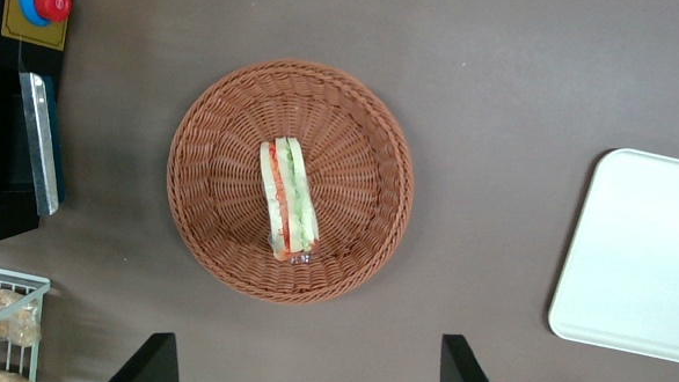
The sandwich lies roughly 13.8 in from the fingertips.
